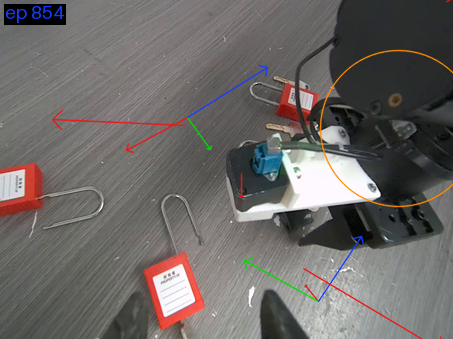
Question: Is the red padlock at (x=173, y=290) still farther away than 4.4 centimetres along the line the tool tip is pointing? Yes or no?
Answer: Yes

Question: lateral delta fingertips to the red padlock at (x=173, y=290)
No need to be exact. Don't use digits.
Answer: Left by two centimetres

